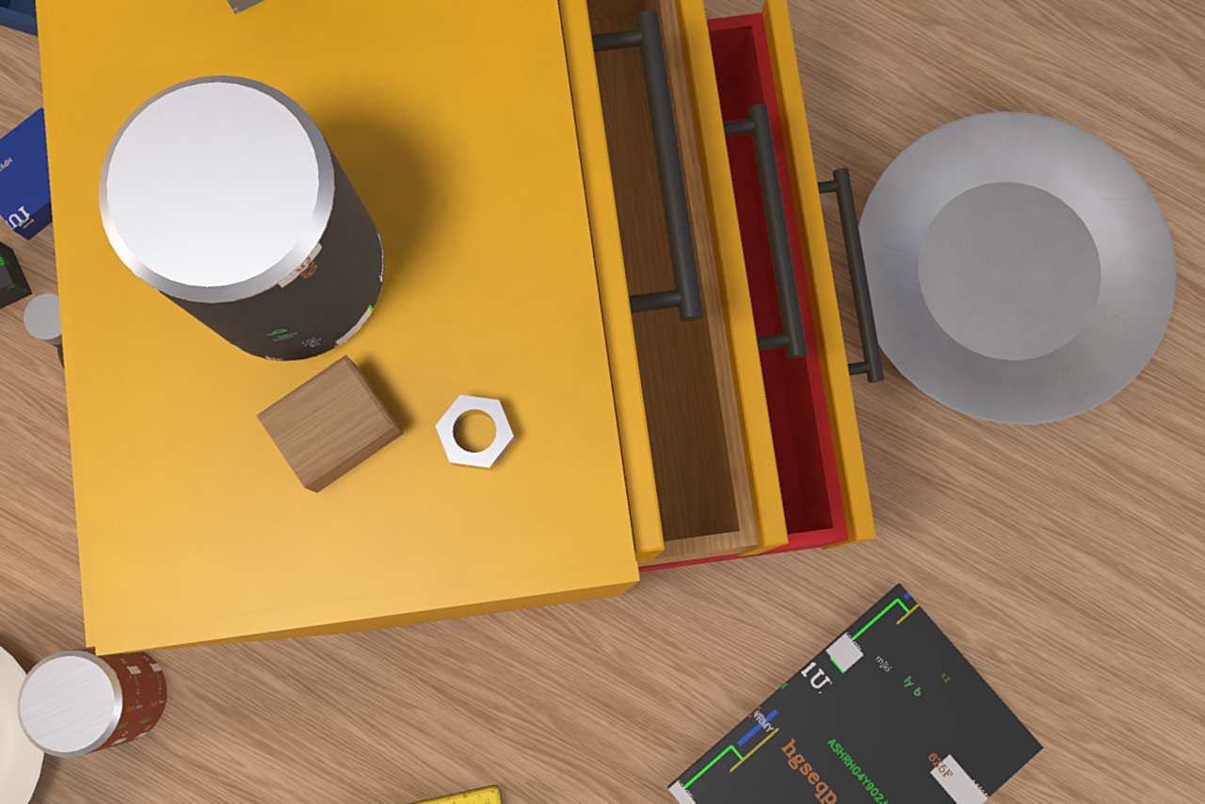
Q1. The nut seen at 468,410 or the spot at 1013,120, farther from camera?
A1. the spot at 1013,120

Q2. Say which is nearer to the lens: the plate seen at 1017,267 or the can seen at 90,700.
A2. the can

Q3. Tell me the distance from the viewpoint to the spot at 274,522. Measure in inches.
A3. 20.4 in

Q4. Can you tell how far the spot at 445,331 is from the camera, in inches?
A4. 20.9 in

Q5. Find the real distance, not the image one, between the can seen at 90,700 and the nut seen at 468,410. Measure in inches.
A5. 22.9 in

